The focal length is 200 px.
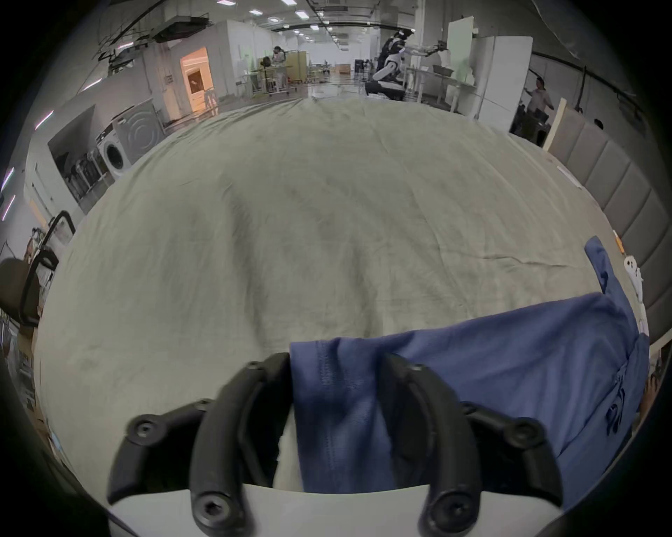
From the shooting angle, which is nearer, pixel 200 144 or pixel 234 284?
pixel 234 284

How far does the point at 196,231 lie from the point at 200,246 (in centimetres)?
3.3

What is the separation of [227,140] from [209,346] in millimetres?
419

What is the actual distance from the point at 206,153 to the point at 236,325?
42.3cm

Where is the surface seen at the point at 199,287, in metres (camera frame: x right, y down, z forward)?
(-0.130, 0.018, 0.161)

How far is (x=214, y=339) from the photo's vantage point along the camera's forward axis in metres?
0.134

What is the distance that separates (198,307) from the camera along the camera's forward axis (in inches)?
5.95

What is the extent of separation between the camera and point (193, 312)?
15.1 cm

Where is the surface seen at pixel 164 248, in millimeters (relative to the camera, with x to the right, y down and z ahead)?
(-254, -32, 223)

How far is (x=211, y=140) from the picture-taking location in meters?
0.384

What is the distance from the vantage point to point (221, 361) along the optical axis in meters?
0.124

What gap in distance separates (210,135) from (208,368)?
62.7cm

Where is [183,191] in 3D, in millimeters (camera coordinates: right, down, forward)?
(-284, -146, 282)

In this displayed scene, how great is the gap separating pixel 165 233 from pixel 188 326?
0.664 ft

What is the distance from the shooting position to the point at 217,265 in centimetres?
16.7

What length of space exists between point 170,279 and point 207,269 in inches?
2.94

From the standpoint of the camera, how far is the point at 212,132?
438 millimetres

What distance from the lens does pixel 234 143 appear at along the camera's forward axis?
0.308 m

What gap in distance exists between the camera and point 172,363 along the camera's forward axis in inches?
5.45
